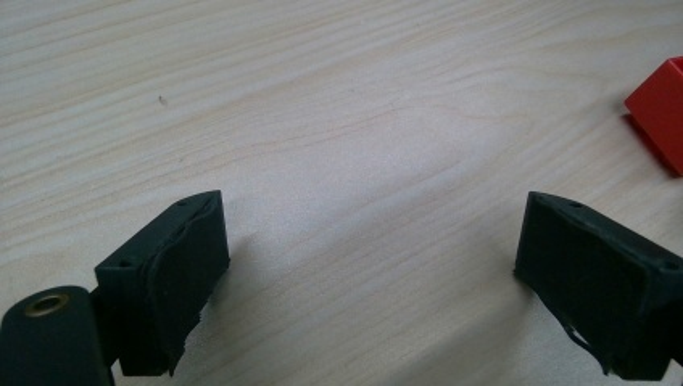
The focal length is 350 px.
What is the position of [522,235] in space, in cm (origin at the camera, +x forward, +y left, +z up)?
(8.6, -4.5, -1.0)

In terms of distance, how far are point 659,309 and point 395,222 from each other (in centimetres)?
6.2

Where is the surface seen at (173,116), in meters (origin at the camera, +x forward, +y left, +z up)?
(0.126, 0.061, 0.028)

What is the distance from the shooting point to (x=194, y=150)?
0.391ft

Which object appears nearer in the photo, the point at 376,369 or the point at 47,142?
the point at 376,369

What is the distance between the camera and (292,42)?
14.4cm

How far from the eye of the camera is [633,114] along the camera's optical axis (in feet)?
0.389

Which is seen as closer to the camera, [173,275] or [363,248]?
[173,275]

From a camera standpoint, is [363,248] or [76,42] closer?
[363,248]

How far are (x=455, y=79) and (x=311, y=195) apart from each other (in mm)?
73

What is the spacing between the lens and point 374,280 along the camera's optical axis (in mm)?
98

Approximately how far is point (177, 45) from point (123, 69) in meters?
0.023

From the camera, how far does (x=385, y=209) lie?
10.8 centimetres

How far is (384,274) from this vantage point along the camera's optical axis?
0.325 feet

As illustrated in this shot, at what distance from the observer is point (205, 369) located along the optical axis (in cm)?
8.8

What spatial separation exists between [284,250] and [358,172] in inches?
1.35

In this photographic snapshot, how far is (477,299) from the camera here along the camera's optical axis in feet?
0.313
